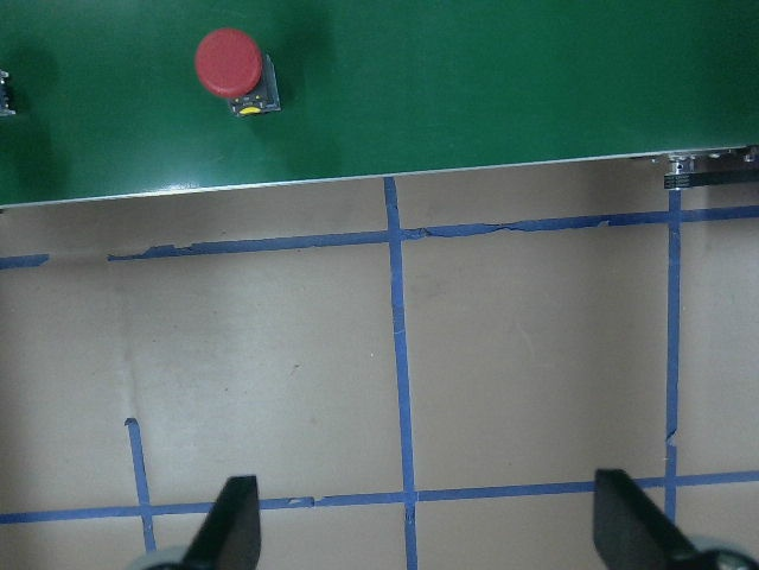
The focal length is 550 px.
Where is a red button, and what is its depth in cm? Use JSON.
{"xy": [228, 56], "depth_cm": 32.9}
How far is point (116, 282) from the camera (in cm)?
48.3
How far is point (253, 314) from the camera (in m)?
0.487
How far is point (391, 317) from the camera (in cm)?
48.6
